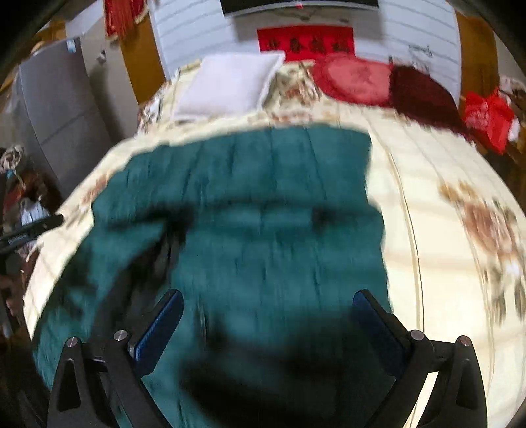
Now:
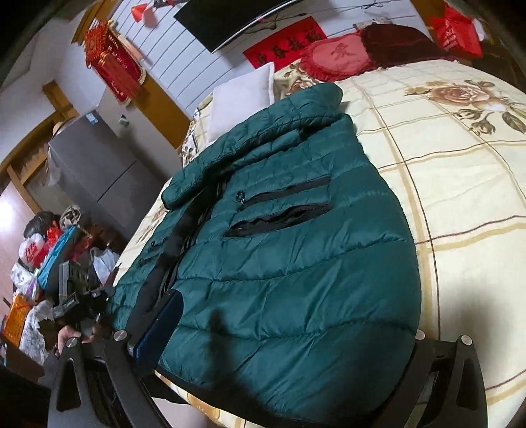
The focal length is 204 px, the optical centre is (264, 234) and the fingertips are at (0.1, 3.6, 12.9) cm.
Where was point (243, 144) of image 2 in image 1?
[219, 195]
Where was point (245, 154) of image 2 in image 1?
[217, 209]
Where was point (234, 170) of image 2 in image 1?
[194, 222]
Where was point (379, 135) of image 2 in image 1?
[408, 276]
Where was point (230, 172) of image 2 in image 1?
[187, 221]
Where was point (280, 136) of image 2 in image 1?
[280, 207]
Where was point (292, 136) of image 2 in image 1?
[299, 218]
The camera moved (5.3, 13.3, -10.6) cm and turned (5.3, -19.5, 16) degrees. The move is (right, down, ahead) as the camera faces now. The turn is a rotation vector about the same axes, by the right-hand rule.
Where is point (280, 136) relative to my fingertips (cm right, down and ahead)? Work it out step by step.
In image 1: (280, 207)
Lens distortion: too large to triangulate
Depth ≈ 29.3 cm
Right of the camera ≈ 2.5 cm
Down from the camera ≈ -15.2 cm
From the fingertips = (right, down, depth) − fingertips = (2.5, -15.2, 29.3) − (0.1, 3.6, 12.9) = (2.4, -18.8, 16.4) cm
If I closed now, would that point be between the fingertips? no
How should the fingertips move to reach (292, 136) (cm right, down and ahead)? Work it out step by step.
In image 1: (299, 218)
Lens distortion: small
Corrected for the turn = (299, 218) rotated by (-5.3, 19.5, -16) degrees = (373, 215)
Shift in x = 373 − 292 = 81 px
Pixels from centre = 373 − 264 = 109 px
Depth = (focal length × move right − pixels from centre × move ahead) ÷ shift = (204 × 5.3 − 109 × (-10.6)) ÷ 81 = (1081.2 − (-1155.4)) ÷ 81 = 2236.6 ÷ 81 = 27.6 cm
Right of the camera ≈ 4.1 cm
Down from the camera ≈ -14.4 cm
From the fingertips = (right, down, depth) − fingertips = (4.1, -14.4, 27.6) − (0.1, 3.6, 12.9) = (4.0, -18.0, 14.7) cm
If I closed now, would that point be between the fingertips? no
